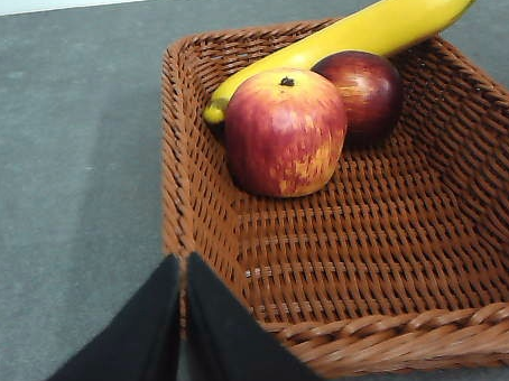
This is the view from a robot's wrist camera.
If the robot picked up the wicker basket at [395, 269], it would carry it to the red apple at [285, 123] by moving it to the left in the frame.
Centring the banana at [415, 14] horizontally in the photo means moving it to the left.
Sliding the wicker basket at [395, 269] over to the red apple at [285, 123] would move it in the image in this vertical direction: up.
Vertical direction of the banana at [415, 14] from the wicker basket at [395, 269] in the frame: up
